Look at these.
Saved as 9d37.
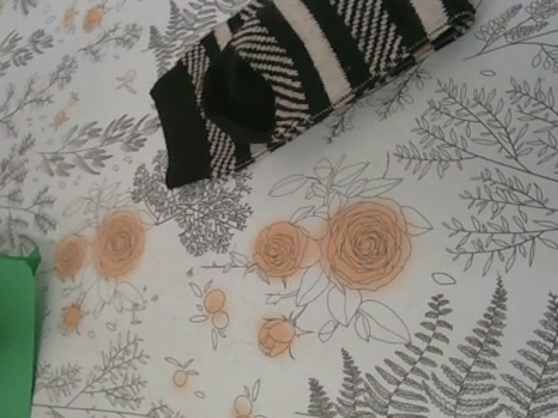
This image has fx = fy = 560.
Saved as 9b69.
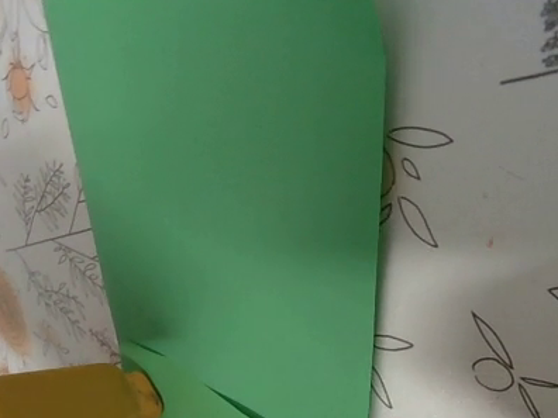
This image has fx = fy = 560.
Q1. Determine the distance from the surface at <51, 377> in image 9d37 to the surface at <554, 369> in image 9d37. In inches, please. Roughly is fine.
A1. 10in.

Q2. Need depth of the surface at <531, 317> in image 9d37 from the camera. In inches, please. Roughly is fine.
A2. 8in.

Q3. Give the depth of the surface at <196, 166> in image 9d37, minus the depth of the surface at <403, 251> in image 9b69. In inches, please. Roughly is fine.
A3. 7in.

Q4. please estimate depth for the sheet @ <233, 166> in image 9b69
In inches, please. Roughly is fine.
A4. 5in.

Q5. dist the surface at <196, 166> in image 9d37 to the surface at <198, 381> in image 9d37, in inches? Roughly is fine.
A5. 4in.

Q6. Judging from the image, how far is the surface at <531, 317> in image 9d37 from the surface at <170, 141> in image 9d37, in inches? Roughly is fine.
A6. 8in.

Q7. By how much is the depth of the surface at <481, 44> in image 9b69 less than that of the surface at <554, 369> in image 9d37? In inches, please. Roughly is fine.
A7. 4in.

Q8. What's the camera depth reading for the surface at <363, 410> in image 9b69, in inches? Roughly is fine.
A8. 5in.

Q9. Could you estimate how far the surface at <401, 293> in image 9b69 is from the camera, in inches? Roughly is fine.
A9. 4in.

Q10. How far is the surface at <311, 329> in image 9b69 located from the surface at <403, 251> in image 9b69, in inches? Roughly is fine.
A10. 1in.

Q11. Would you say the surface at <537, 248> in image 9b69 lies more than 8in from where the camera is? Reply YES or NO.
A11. NO.

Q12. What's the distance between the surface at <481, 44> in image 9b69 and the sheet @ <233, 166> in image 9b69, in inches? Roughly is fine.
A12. 2in.

